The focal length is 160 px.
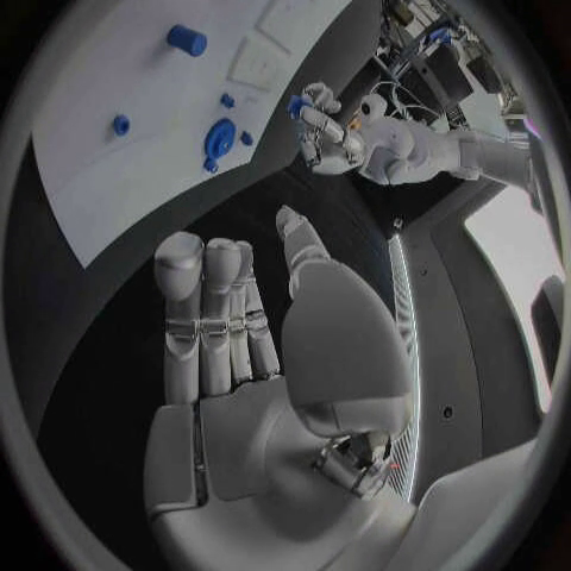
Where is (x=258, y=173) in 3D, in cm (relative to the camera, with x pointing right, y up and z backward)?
(-7.5, 30.4, -48.4)

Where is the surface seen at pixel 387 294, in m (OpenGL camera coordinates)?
(1.245, -0.077, -1.637)

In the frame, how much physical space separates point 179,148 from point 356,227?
1.942 m

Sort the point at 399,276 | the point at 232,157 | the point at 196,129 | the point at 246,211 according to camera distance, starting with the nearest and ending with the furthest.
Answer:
the point at 196,129, the point at 232,157, the point at 246,211, the point at 399,276

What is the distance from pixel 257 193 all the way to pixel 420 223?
2.819 meters

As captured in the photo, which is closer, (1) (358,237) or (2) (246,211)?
(2) (246,211)

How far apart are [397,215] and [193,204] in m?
3.307

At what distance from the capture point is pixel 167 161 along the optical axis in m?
0.153

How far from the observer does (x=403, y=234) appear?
7.827ft

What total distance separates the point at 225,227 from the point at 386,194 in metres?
2.911

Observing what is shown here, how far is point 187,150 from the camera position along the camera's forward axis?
0.565ft

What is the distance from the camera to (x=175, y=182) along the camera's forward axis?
196 millimetres

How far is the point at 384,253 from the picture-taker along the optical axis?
7.149 ft

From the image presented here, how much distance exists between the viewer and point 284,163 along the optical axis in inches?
25.01

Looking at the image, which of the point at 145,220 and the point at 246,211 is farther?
the point at 246,211

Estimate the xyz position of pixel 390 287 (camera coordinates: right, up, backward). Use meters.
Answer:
(1.457, -0.012, -1.836)

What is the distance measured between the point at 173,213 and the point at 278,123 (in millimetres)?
310

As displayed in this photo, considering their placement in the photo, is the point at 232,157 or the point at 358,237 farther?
the point at 358,237

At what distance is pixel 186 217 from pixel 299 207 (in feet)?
3.309

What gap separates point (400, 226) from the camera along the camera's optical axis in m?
2.460

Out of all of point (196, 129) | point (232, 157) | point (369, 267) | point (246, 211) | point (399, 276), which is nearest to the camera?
point (196, 129)

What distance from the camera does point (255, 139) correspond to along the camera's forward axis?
30.3 centimetres

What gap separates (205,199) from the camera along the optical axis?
322 mm
